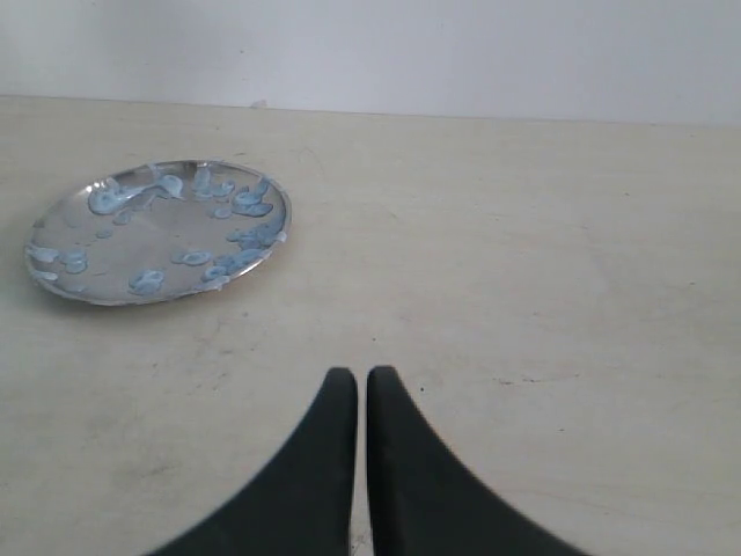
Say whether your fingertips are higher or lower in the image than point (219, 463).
Higher.
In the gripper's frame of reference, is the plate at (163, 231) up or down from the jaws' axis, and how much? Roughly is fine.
7cm down.
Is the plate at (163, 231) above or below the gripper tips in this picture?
Above.
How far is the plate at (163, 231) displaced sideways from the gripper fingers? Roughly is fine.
16cm left.
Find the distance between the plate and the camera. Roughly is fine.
About 47cm.
